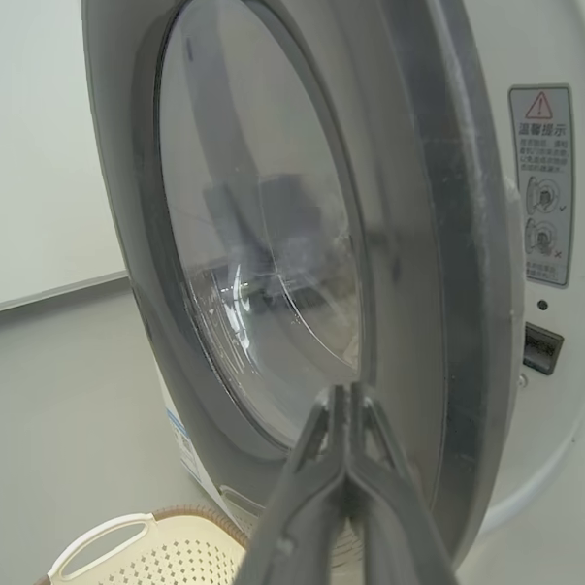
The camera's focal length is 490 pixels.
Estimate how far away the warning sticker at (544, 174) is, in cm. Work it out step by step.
Actual span ≈ 7.7 cm
Edge pixels: (539, 87), (552, 284)
Span in pixels = √((552 - 539)² + (284 - 87)²) = 197 px
Depth = focal length · actual span / span in pixels = 490 · 7.7 / 197 = 19.2 cm
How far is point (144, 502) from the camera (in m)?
0.714
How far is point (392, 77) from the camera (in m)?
0.129
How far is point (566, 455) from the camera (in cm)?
21.3
